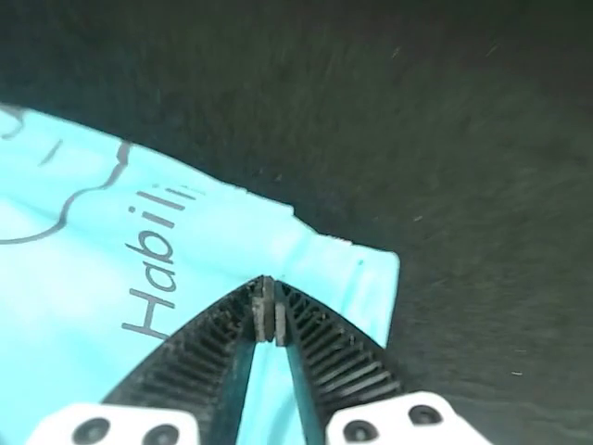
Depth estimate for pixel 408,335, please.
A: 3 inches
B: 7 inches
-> B: 7 inches
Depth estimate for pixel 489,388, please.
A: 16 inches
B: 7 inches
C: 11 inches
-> B: 7 inches
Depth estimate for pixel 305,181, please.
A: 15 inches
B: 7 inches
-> B: 7 inches
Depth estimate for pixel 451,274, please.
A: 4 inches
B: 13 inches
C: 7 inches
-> C: 7 inches
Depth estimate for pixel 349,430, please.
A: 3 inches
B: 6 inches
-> A: 3 inches
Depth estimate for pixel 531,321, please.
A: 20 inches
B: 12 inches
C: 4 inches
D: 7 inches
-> D: 7 inches
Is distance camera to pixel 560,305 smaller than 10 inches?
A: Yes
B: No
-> A: Yes
